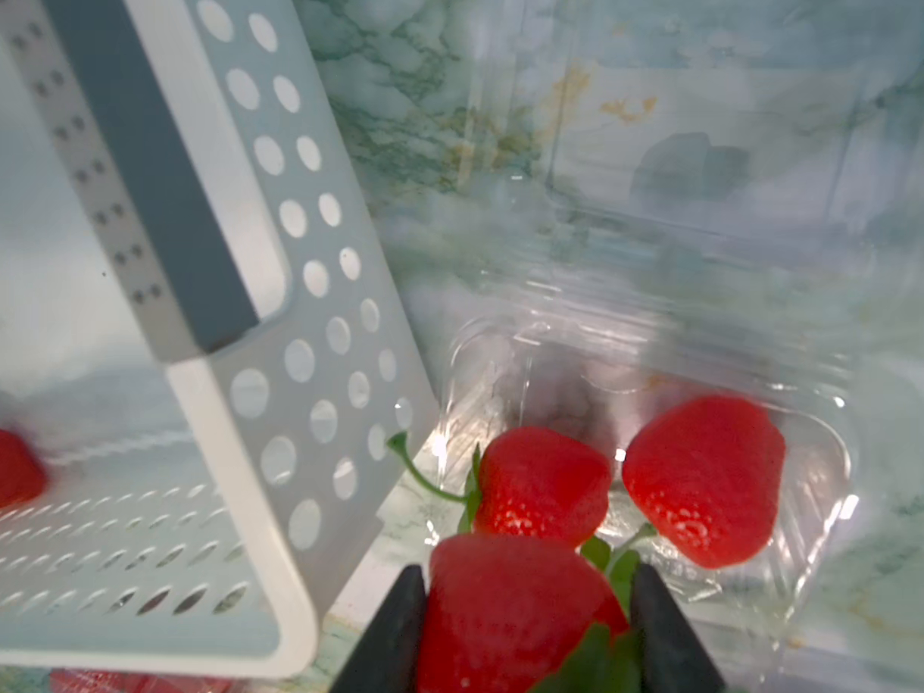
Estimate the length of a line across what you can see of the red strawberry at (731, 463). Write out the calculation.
Real span ≈ 3.9 cm
Opposite edges: (657, 527), (775, 427)
Span in the image = √((775 − 657)² + (527 − 427)²) = 155 px
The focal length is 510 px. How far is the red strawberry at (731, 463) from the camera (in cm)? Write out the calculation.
Depth = focal length × real span ÷ span in the image = 510 × 3.9 ÷ 155 = 12.8 cm
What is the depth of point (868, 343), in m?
0.132
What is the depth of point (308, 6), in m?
0.148
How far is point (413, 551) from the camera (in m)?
0.195
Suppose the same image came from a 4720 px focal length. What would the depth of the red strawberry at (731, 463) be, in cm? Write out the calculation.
Depth = focal length × real span ÷ span in the image = 4720 × 3.9 ÷ 155 = 118.8 cm
